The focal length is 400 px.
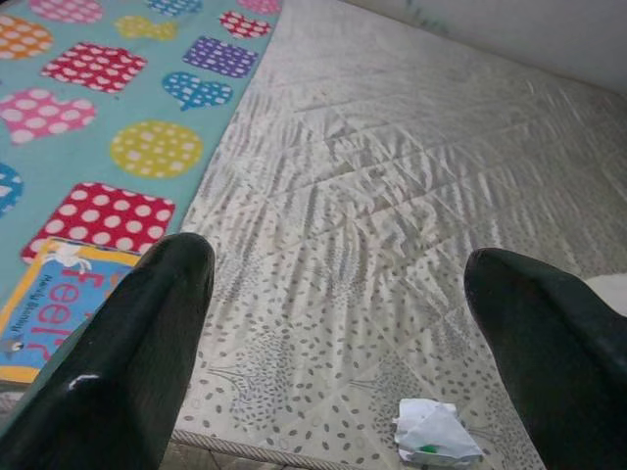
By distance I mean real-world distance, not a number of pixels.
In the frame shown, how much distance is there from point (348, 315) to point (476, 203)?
37.1cm

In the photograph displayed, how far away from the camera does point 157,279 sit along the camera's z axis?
0.073 m

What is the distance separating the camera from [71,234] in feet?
1.526

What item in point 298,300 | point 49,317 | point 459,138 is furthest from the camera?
point 459,138

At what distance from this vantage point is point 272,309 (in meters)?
0.470

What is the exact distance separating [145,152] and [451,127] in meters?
0.634

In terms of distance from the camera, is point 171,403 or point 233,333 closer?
point 171,403

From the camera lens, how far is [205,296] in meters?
0.093

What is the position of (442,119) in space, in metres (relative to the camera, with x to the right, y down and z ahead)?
(0.280, -0.262, 0.892)

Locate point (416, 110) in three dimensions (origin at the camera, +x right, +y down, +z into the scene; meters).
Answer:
(0.222, -0.282, 0.886)

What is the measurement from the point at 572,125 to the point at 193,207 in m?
1.047

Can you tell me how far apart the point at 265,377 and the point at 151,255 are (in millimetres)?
362

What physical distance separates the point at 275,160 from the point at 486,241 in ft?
1.210

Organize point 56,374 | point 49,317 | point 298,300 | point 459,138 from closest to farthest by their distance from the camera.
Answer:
point 56,374, point 49,317, point 298,300, point 459,138

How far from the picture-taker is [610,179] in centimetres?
93.9

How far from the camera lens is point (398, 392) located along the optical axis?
17.54 inches

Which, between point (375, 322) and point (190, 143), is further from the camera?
point (190, 143)

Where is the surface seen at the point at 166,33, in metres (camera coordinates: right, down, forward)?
(-0.307, -0.413, 0.805)

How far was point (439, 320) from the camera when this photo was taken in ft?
1.718

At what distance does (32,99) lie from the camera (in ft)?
1.932

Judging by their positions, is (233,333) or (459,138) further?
(459,138)

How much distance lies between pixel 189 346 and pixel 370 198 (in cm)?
58.2

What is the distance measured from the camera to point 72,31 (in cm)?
72.0
